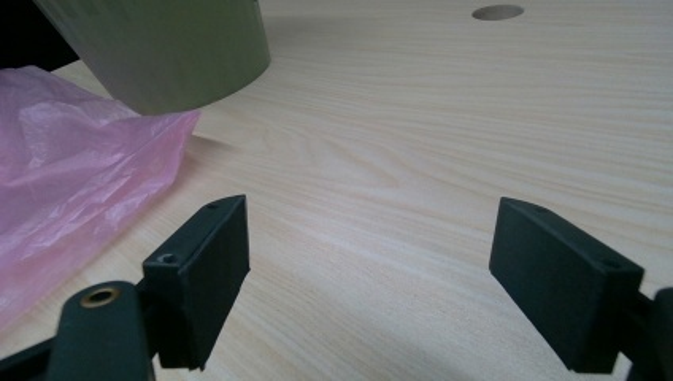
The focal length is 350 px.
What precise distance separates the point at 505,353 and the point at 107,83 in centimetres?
36.0

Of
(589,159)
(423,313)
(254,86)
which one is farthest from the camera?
(254,86)

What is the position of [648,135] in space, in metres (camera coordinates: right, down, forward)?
(0.167, -0.029, 0.183)

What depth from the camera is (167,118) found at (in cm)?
24.5

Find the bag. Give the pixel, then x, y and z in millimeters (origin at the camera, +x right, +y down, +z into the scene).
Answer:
(72, 183), at (-190, -5, 246)

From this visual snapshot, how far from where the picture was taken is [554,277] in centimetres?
7.5

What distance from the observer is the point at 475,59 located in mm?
286

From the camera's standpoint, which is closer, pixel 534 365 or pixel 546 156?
pixel 534 365

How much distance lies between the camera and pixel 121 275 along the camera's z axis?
0.18 m

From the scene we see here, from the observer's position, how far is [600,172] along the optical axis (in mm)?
171

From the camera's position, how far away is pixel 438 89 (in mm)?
261

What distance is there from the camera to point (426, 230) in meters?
0.17

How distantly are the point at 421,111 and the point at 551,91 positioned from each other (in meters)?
0.09

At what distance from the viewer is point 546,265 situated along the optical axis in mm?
78

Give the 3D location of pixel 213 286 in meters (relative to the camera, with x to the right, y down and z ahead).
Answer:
(-0.027, 0.021, 0.075)

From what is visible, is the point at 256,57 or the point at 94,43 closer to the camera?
the point at 94,43

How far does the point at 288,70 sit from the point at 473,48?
0.17 m

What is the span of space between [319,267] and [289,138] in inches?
4.63
